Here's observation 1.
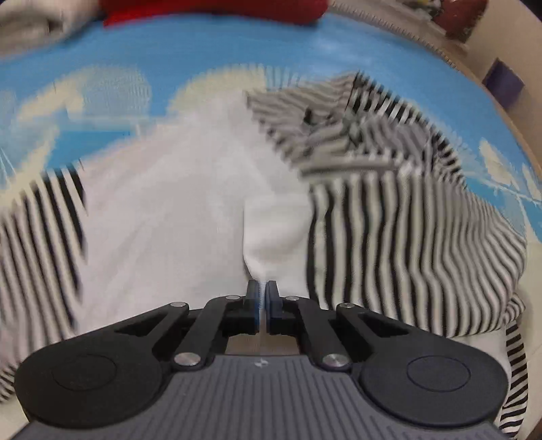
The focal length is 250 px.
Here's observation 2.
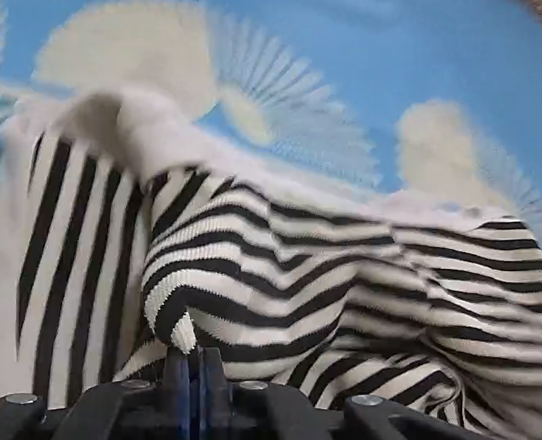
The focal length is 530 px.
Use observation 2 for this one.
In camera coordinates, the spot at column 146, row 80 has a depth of 35.6 cm.
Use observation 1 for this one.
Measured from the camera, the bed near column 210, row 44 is 39.3 cm away.
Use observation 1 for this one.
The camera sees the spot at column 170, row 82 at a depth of 32.2 cm.
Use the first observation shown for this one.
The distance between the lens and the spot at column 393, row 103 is 30.1 cm.
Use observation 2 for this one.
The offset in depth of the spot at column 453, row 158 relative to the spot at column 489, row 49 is -21.4 cm.
